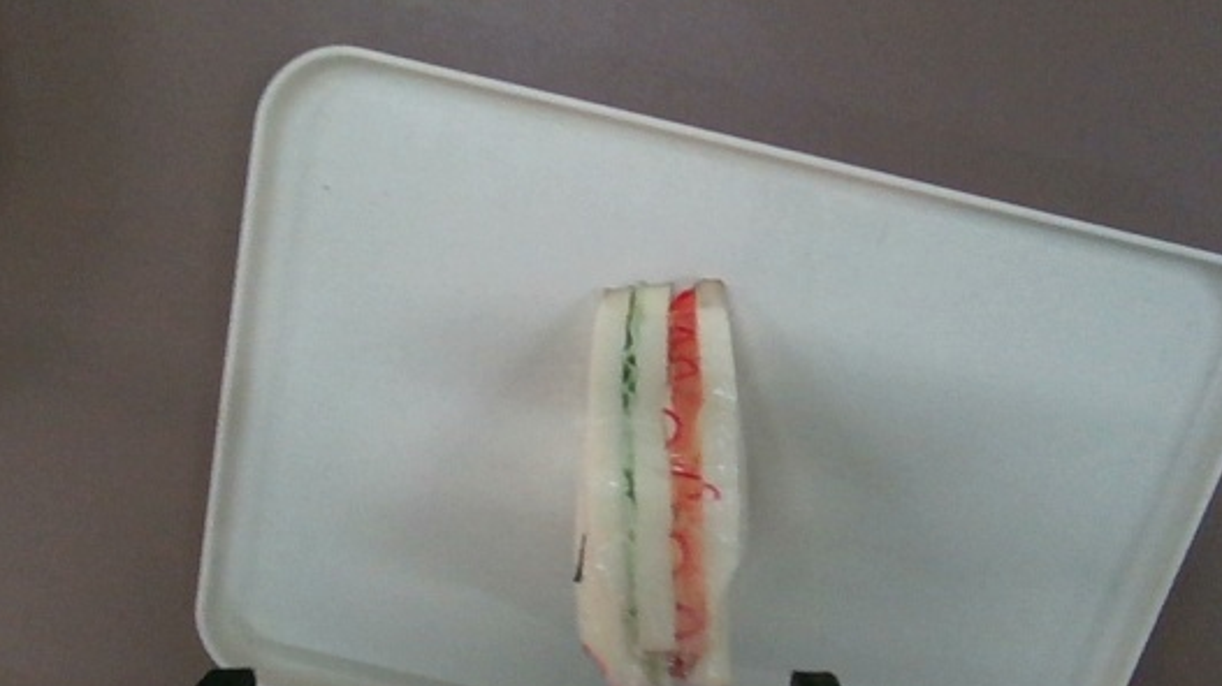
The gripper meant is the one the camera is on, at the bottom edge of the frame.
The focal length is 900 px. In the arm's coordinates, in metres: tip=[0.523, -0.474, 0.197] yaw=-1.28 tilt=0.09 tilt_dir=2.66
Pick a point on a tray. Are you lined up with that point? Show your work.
Tray: pixel (995, 395)
Going straight down, the gripper lands at: (585, 450)
Gap right in the picture: about 0.154 m
Gap up in the picture: about 0.008 m
Picture right, in the arm's axes = (cos(yaw), sin(yaw)) = (cos(-1.28), sin(-1.28)) = (0.287, -0.958)
Picture up, in the arm's axes = (-sin(yaw), cos(yaw)) = (0.958, 0.287)
Move = gap right * picture right + gap up * picture up = 0.154 * (0.287, -0.958) + 0.008 * (0.958, 0.287) = (0.052, -0.145) m
Goal = tip + move = (0.523, -0.474) + (0.052, -0.145) = (0.575, -0.619) m
Length of the move = sqrt(0.052^2 + (-0.145)^2) = 0.154 m
Lined up (within 0.02 m)? 0.154 >= 0.02, so no
